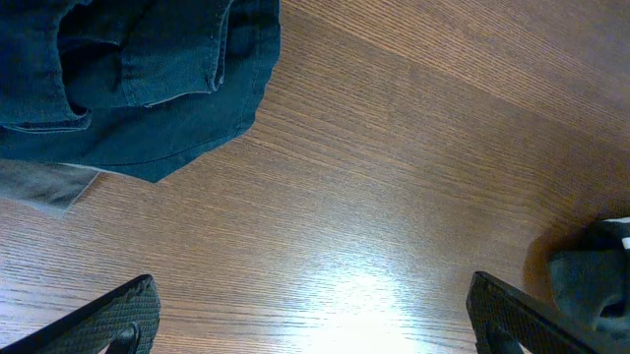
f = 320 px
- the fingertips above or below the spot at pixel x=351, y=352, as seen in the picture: Above.
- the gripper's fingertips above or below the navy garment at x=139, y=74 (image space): Below.
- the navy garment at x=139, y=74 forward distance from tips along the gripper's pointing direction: 59 millimetres.
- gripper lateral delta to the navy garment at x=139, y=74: Left 69 millimetres.
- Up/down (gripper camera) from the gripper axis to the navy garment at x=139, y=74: Up.
